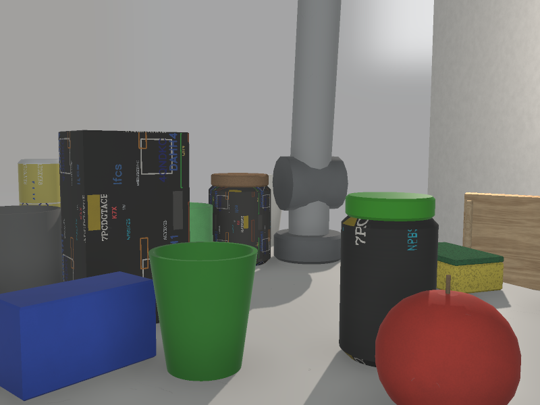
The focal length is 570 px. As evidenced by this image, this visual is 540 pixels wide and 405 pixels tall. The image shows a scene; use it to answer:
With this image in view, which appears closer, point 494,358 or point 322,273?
point 494,358

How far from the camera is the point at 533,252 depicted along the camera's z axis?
6.876ft

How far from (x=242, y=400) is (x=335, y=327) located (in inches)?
6.14

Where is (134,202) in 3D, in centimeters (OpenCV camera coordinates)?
(-11.1, 0.0, 46.4)

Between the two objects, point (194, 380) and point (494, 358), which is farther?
point (194, 380)

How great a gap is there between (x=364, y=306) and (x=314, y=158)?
371mm

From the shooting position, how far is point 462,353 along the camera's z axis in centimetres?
27.9

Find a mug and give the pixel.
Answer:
[30, 247]

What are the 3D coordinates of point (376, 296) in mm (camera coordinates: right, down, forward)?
(71, 63, 381)

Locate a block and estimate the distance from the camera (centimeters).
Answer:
[74,331], 35.7 centimeters

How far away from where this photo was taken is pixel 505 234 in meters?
2.147

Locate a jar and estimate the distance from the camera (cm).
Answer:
(242, 210), 70.3 cm

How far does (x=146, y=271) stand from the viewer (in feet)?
1.559

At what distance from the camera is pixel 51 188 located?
0.692 m

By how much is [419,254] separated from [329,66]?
0.398 metres

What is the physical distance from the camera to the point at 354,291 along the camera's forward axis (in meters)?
0.391

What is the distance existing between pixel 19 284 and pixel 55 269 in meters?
0.040

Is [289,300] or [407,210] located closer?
[407,210]

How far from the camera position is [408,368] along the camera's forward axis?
289 mm

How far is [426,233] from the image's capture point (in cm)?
38.0
